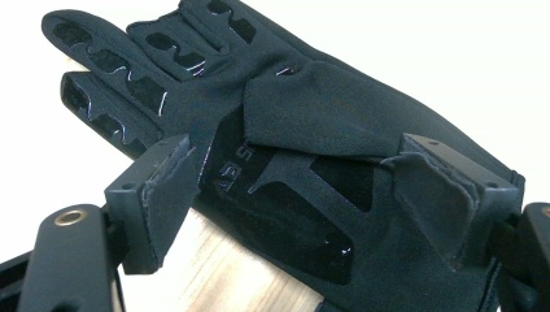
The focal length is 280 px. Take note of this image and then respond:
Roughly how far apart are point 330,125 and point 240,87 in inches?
1.79

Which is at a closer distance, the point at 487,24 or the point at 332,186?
the point at 332,186

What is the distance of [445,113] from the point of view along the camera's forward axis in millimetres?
147

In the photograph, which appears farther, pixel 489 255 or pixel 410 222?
pixel 410 222

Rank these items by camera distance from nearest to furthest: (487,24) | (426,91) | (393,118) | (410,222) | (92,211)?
(92,211) < (410,222) < (393,118) < (426,91) < (487,24)

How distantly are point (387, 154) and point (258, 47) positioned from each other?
0.081 metres

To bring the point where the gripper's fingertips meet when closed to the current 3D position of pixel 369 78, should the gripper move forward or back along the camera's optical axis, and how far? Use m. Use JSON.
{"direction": "forward", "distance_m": 0.028}

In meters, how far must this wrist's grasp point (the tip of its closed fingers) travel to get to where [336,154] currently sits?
0.017

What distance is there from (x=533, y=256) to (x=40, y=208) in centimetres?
15.4

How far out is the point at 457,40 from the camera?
6.59 inches

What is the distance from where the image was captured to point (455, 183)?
0.070 m

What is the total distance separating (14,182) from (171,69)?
3.09 inches

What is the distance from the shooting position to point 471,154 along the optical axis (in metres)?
0.131

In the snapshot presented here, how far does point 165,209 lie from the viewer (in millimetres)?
77

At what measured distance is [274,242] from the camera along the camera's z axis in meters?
0.111

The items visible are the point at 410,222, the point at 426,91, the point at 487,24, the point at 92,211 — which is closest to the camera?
the point at 92,211

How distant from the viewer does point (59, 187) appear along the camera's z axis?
4.50 inches

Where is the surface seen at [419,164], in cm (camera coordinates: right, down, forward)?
(4.3, 0.2, 8.4)

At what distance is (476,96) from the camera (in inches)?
6.03

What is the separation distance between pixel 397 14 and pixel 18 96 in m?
0.204

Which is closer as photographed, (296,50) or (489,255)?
(489,255)

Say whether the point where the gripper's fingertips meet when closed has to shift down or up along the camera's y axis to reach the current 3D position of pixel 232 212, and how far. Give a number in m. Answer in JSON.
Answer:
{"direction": "down", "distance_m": 0.021}

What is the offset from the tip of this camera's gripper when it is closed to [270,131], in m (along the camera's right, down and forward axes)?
(-0.012, -0.012, 0.006)

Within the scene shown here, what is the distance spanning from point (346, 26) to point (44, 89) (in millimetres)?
158

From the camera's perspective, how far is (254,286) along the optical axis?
10.9 cm

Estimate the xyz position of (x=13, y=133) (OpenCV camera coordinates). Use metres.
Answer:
(-0.113, -0.010, 0.121)

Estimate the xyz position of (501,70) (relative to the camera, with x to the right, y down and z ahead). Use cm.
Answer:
(13.1, -5.0, 16.2)
